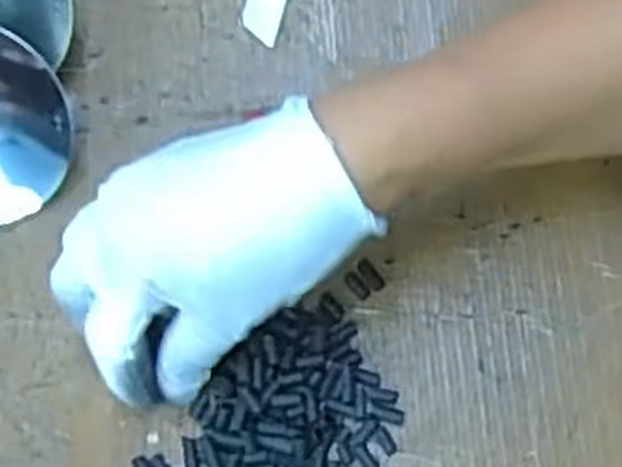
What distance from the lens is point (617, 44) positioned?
358mm

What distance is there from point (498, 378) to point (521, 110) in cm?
11.2

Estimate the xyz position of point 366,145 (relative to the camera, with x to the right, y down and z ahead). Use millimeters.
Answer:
(19, -30, 352)

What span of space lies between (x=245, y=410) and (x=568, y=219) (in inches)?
6.06

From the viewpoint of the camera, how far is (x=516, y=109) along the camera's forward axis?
14.07 inches

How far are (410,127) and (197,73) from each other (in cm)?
14.3

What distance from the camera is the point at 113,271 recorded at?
35.8 centimetres

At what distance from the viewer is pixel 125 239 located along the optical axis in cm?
35.6

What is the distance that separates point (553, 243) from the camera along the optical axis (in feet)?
1.389

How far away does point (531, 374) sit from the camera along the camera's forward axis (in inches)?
16.03

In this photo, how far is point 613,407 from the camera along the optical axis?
40.0 cm

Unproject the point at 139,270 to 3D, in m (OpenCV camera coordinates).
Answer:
(-0.057, 0.012, 0.356)

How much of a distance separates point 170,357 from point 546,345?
0.486 feet

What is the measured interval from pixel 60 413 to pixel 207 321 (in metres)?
0.087

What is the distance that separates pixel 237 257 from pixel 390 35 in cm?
15.9

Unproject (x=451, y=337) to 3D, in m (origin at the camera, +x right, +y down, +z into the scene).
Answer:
(0.057, 0.042, 0.414)

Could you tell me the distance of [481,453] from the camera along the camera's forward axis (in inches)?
15.66

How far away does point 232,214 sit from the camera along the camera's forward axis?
0.353 m
